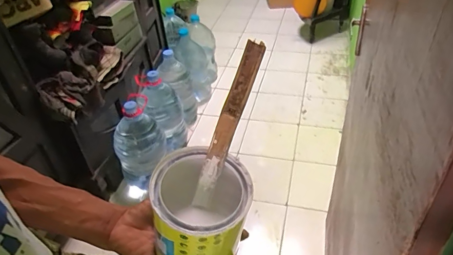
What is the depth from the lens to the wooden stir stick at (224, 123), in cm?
38.4
